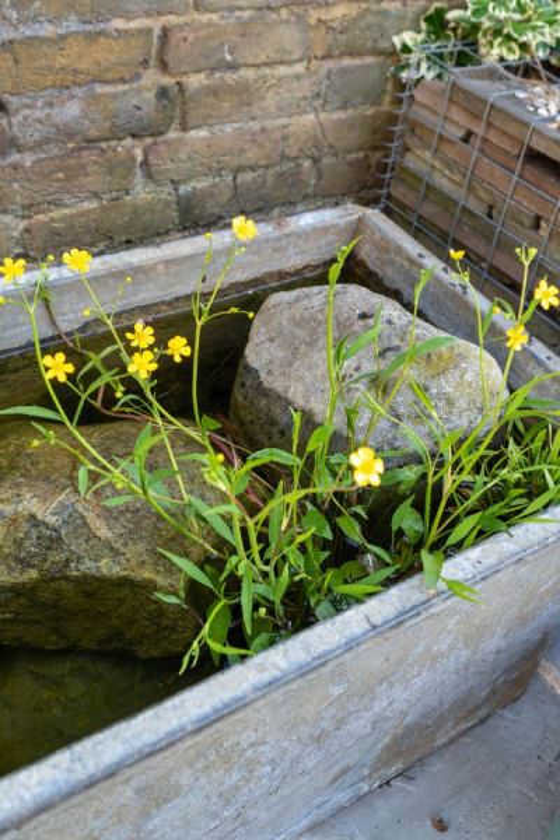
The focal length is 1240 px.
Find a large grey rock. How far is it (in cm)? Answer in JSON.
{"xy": [307, 380], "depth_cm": 132.6}
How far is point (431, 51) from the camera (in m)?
1.65
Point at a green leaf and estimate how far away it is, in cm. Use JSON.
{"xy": [417, 352], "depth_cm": 114.6}
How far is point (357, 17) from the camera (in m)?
1.60
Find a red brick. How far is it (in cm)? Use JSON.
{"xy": [93, 114], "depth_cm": 149.2}
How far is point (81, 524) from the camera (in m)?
1.22
